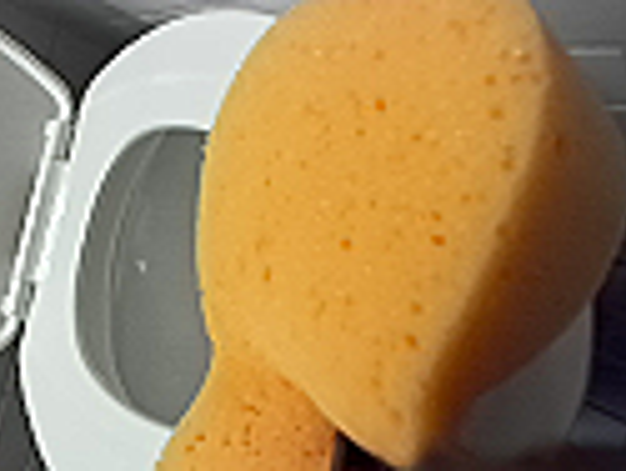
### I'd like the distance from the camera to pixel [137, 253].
45.0 centimeters

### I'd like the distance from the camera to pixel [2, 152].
42.8 centimeters

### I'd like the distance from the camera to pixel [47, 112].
44.5 centimeters

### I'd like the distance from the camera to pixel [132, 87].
37.1 centimeters

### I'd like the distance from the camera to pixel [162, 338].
43.9 centimeters

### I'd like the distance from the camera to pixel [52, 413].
35.9 centimeters

